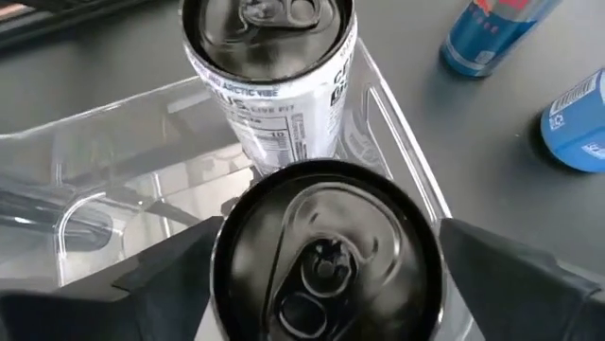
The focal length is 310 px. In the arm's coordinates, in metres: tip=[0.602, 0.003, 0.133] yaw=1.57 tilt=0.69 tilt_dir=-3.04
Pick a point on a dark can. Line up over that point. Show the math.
Dark can: at (326, 265)
Going straight down, the gripper lands at: (332, 224)
Offset right in the image ≈ -0.002 m
Offset up in the image ≈ -0.015 m
Image right, in the arm's axes = (cos(yaw), sin(yaw)) = (cos(1.57), sin(1.57)) = (0.001, 1.000)
Image up, in the arm's axes = (-sin(yaw), cos(yaw)) = (-1.000, 0.001)
Move = offset right × image right + offset up × image up = -0.002 × (0.001, 1.000) + (-0.015) × (-1.000, 0.001) = (0.015, -0.002) m
Target = tip + move = (0.602, 0.003) + (0.015, -0.002) = (0.617, 0.001) m
Length of the move = √(0.015² + (-0.002)²) = 0.015 m
Lined up already (within 0.02 m)? 0.015 < 0.02, so yes
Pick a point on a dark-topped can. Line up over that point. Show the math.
Dark-topped can: at (269, 47)
Going straight down, the gripper lands at: (332, 224)
Offset right in the image ≈ -0.017 m
Offset up in the image ≈ 0.048 m
Image right, in the arm's axes = (cos(yaw), sin(yaw)) = (cos(1.57), sin(1.57)) = (0.001, 1.000)
Image up, in the arm's axes = (-sin(yaw), cos(yaw)) = (-1.000, 0.001)
Move = offset right × image right + offset up × image up = -0.017 × (0.001, 1.000) + 0.048 × (-1.000, 0.001) = (-0.048, -0.017) m
Target = tip + move = (0.602, 0.003) + (-0.048, -0.017) = (0.554, -0.014) m
Length of the move = √((-0.048)² + (-0.017)²) = 0.051 m
Lined up already (within 0.02 m)? 0.051 ≥ 0.02, so no
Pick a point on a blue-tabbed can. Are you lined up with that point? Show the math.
Blue-tabbed can: at (494, 23)
Going straight down, the gripper lands at: (332, 224)
Offset right in the image ≈ 0.115 m
Offset up in the image ≈ 0.144 m
Image right, in the arm's axes = (cos(yaw), sin(yaw)) = (cos(1.57), sin(1.57)) = (0.001, 1.000)
Image up, in the arm's axes = (-sin(yaw), cos(yaw)) = (-1.000, 0.001)
Move = offset right × image right + offset up × image up = 0.115 × (0.001, 1.000) + 0.144 × (-1.000, 0.001) = (-0.144, 0.115) m
Target = tip + move = (0.602, 0.003) + (-0.144, 0.115) = (0.458, 0.118) m
Length of the move = √((-0.144)² + 0.115²) = 0.184 m
Lined up (within 0.02 m)? 0.184 ≥ 0.02, so no
